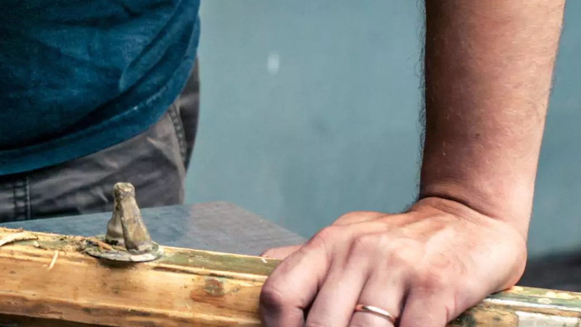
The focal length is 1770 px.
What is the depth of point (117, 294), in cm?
93.7
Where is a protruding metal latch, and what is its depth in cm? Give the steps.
Location: (126, 232)
Edges: (124, 261), (126, 184)
Span in the image = √((126 − 124)² + (261 − 184)²) = 77 px
Physical span ≈ 4.1 cm
Distance = focal length × physical span / span in the image = 1770 × 4.1 / 77 = 94.2 cm
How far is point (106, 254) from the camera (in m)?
0.941
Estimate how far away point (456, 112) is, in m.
1.017
